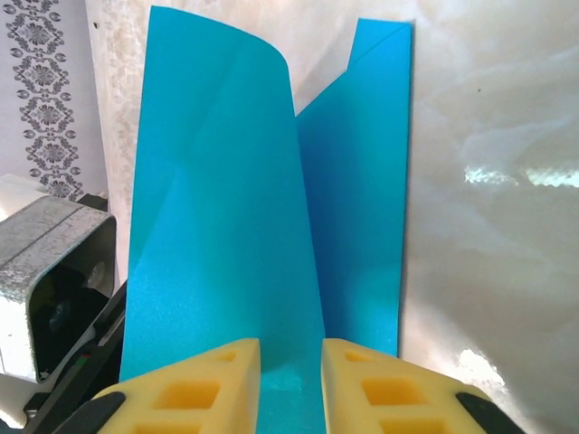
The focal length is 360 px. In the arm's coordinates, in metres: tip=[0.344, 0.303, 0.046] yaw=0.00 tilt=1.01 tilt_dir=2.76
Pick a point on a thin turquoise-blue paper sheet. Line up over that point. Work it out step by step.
Thin turquoise-blue paper sheet: pixel (223, 241)
Spot straight below the gripper: (299, 352)
Offset right in the image ~ -0.015 m
Offset up in the image ~ 0.029 m
Image right, in the arm's axes = (cos(yaw), sin(yaw)) = (cos(0.00), sin(0.00)) = (1.000, 0.000)
Image up, in the arm's axes = (-sin(yaw), cos(yaw)) = (0.000, 1.000)
Move = offset right * image right + offset up * image up = -0.015 * (1.000, 0.000) + 0.029 * (0.000, 1.000) = (-0.015, 0.029) m
Target = tip + move = (0.344, 0.303) + (-0.015, 0.029) = (0.329, 0.332) m
Distance to move = sqrt((-0.015)**2 + 0.029**2) = 0.033 m
Lined up before moving (within 0.02 m)? 0.033 >= 0.02, so no
